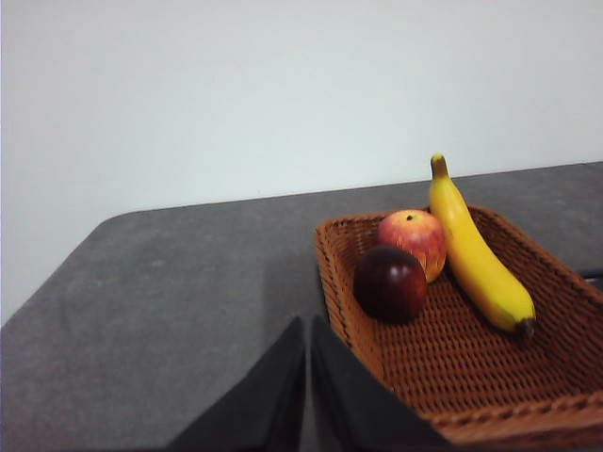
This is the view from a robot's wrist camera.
In this image, the depth of the apple at (415, 240) is roughly 15.5 in.
Of the wicker basket at (452, 376) and the banana at (476, 254), the one farther from the camera is the banana.
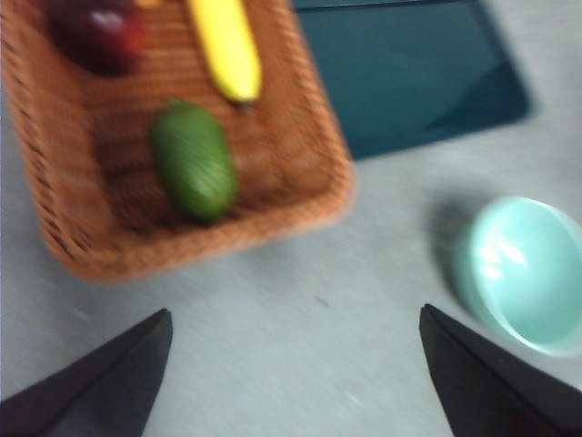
In this image, the depth of the dark red fruit at (99, 35) is roughly 10.5 in.
Of the brown wicker basket at (199, 246) and the banana at (225, 46), the one farther from the camera is the banana.
